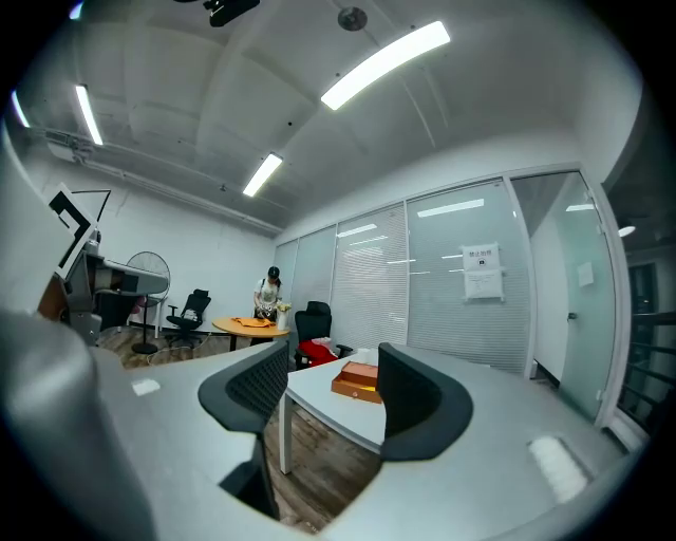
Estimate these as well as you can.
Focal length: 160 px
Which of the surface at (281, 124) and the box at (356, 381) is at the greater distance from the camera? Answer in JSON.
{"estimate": "surface at (281, 124)"}
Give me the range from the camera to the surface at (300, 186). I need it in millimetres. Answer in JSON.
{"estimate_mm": 3184}
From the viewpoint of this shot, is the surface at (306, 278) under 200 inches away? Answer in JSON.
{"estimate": true}
